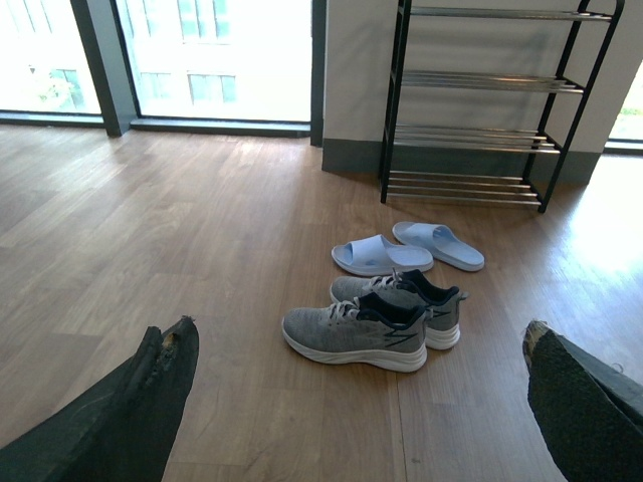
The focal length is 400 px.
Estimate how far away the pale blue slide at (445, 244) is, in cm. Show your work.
Real span ≈ 24.0 cm
Edges: (398, 223), (483, 261)
Span in the image = sqrt((483 - 398)^2 + (261 - 223)^2) = 93 px
Distance = focal length * real span / span in the image = 400 * 24.0 / 93 = 103.2 cm
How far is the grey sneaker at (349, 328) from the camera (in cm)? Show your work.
Real span ≈ 25.3 cm
Edges: (282, 321), (423, 336)
Span in the image = sqrt((423 - 282)^2 + (336 - 321)^2) = 142 px
Distance = focal length * real span / span in the image = 400 * 25.3 / 142 = 71.3 cm
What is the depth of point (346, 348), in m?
0.683
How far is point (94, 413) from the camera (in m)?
0.066
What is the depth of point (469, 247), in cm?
96.1
